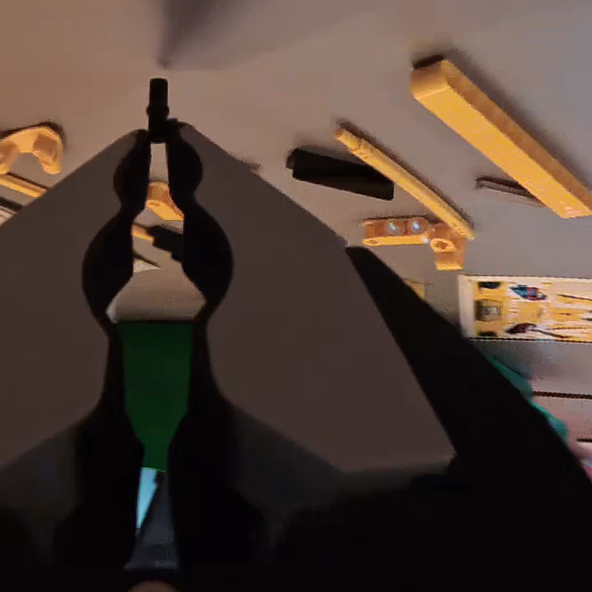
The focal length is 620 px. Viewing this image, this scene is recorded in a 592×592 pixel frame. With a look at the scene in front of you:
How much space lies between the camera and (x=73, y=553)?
24.8 centimetres

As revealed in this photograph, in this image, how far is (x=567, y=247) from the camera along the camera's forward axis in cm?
24.8

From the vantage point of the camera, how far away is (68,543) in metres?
0.241

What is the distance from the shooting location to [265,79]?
0.151 metres

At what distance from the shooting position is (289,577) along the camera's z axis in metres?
0.059

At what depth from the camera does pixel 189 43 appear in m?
0.136
